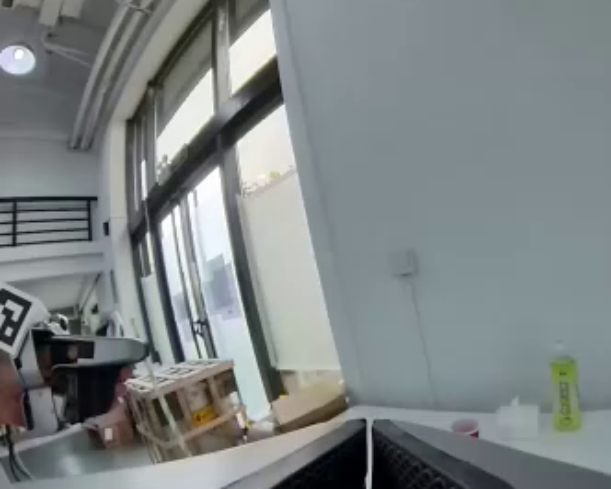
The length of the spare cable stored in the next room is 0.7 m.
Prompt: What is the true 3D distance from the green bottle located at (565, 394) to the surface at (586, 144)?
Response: 66.1 cm

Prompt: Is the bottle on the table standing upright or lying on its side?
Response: Standing upright

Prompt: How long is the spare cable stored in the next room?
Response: The spare cable is 0.7 m long.

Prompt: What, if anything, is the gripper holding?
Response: The gripper doesn't appear to be holding anything.

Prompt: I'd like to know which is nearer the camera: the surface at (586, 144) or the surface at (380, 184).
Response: The surface at (586, 144) is in front.

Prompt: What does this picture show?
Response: It shows a tilted view of a bright indoor workspace with tall dark-framed windows, a pale wall, a crate and a white table with a few items on it.

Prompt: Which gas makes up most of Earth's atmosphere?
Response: Nitrogen makes up most of Earth's atmosphere.

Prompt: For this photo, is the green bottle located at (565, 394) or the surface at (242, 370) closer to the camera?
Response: Looks like the green bottle located at (565, 394).

